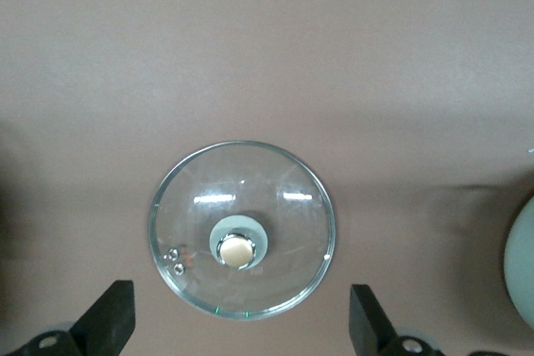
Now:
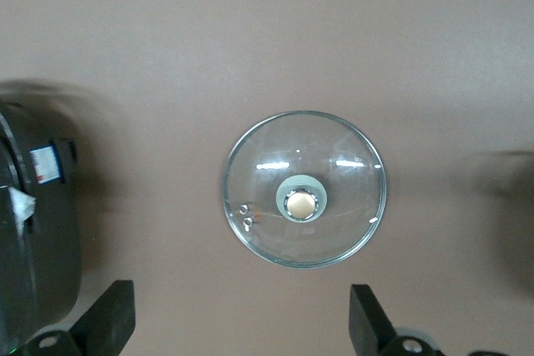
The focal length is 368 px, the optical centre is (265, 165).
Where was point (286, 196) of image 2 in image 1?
[220, 241]
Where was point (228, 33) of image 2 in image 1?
[152, 51]
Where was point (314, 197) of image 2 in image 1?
[251, 243]
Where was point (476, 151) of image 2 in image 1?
[432, 185]
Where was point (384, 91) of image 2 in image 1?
[330, 118]
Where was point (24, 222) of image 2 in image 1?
out of view
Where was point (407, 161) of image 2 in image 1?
[358, 196]
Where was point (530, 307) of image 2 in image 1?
hidden
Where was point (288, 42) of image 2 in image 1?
[222, 63]
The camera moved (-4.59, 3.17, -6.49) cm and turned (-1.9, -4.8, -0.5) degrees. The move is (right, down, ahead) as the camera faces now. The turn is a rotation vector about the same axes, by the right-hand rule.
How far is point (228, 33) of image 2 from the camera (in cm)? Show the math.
Match in image 1: (152, 51)
Lens distortion: small
With the camera's turn undone = (152, 51) rotated by (1.9, 4.8, 0.5) degrees = (185, 39)
Parallax in x = 185 − 228 = -43 px
Pixels from centre = 185 − 265 = -80 px
Depth = (focal length × move right − pixels from centre × move ahead) / parallax = (368 × (-4.59) − (-80) × (-6.49)) / (-43) = (-1689.12 − 519.2) / (-43) = -2208.32 / (-43) = 51.4 cm
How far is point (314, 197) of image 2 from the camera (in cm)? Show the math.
Match in image 1: (251, 243)
Lens distortion: small
With the camera's turn undone = (251, 243) rotated by (1.9, 4.8, 0.5) degrees = (281, 230)
Parallax in x = 281 − 314 = -33 px
Pixels from centre = 281 − 265 = 16 px
Depth = (focal length × move right − pixels from centre × move ahead) / parallax = (368 × (-4.59) − 16 × (-6.49)) / (-33) = (-1689.12 − (-103.84)) / (-33) = -1585.28 / (-33) = 48.0 cm
